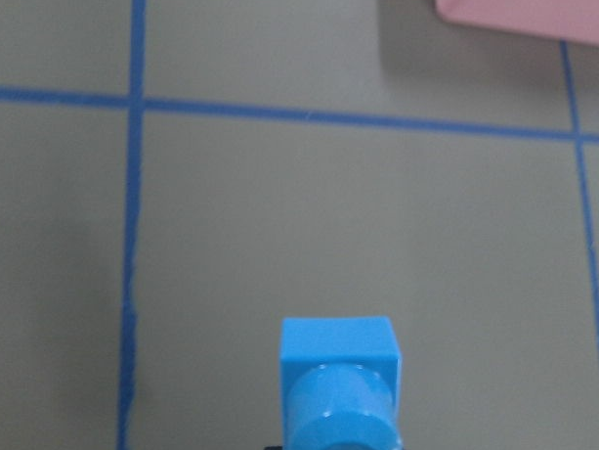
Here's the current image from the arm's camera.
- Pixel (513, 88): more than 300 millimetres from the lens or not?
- yes
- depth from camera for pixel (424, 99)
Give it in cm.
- 39.4 centimetres
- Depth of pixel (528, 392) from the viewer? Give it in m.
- 0.377 metres
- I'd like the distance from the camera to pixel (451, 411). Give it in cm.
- 35.6 centimetres
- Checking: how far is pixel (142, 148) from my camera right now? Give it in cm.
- 32.1 centimetres
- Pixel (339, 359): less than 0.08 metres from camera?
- no
